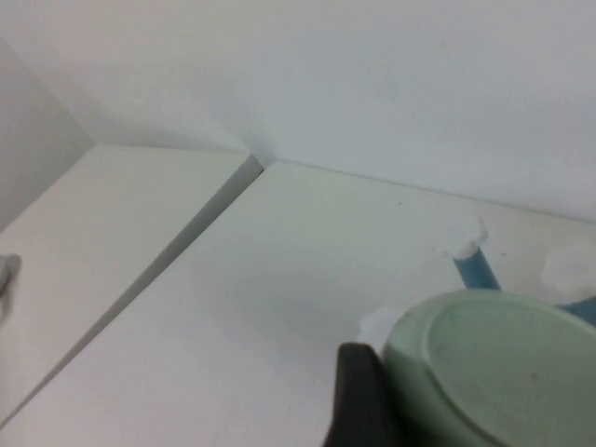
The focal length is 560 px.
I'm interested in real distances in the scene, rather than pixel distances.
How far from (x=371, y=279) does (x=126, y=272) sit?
13.94 inches

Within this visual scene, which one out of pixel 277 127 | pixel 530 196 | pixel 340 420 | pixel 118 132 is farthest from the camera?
pixel 118 132

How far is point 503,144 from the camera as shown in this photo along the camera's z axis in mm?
414

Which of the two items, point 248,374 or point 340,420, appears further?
point 248,374

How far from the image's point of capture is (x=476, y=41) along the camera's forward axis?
0.36 meters

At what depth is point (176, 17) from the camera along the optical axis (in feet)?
1.95

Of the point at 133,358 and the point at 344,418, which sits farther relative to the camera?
the point at 133,358

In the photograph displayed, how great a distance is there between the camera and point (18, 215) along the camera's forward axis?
43.28 inches

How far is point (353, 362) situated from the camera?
10.5 cm

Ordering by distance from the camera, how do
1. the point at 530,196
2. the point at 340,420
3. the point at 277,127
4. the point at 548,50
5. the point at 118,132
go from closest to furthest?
the point at 340,420, the point at 548,50, the point at 530,196, the point at 277,127, the point at 118,132

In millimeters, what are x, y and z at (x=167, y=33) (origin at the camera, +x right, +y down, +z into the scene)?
(-138, -221, 636)

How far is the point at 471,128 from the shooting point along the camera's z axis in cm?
42.2

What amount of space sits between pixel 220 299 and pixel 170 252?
6.65 inches

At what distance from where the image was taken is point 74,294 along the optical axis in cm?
75.4

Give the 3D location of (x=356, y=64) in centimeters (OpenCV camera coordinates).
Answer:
(5.4, -13.5, 45.9)

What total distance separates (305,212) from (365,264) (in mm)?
126

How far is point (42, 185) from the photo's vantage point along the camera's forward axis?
3.632 feet

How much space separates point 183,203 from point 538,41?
0.55 meters

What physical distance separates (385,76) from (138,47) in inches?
15.33

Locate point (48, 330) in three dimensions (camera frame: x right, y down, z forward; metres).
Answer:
(-0.306, 0.127, 0.721)

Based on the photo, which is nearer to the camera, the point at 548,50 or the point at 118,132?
the point at 548,50

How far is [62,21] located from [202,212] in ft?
1.10

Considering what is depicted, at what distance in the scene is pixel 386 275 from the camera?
51.6 centimetres
